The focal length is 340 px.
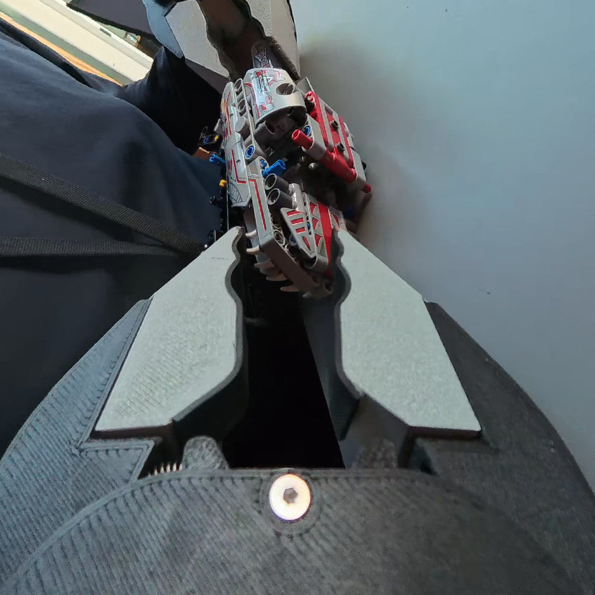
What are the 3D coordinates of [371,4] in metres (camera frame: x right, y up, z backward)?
(0.053, 0.208, -0.221)

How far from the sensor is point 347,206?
17.2 centimetres

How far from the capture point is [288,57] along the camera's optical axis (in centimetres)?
17.8

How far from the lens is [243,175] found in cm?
14.3

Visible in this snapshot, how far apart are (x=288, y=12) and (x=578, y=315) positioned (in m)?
0.210

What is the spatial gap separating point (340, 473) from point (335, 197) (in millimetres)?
132

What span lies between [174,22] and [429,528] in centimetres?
28.4

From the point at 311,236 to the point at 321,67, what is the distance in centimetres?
19.7

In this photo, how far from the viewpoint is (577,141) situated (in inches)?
4.38

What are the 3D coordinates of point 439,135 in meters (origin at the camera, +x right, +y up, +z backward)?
(0.066, 0.077, -0.154)

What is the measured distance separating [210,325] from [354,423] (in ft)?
0.132

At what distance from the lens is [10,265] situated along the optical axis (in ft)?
0.570

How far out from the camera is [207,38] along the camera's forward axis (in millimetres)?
195

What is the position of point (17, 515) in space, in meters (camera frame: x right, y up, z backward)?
(-0.042, -0.032, -0.054)

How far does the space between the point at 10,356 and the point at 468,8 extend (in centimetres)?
28.2

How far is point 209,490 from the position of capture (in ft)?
0.175

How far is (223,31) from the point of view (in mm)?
234

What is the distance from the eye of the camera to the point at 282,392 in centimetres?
18.6
